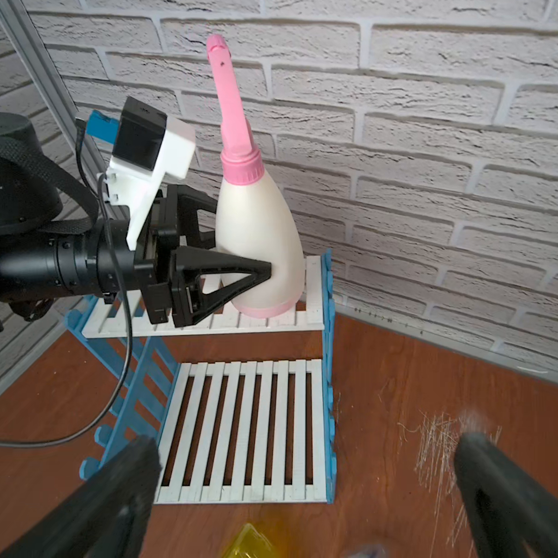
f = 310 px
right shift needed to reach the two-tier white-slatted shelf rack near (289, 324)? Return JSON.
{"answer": false}
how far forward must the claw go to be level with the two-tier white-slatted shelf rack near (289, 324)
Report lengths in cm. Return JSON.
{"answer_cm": 22.9}
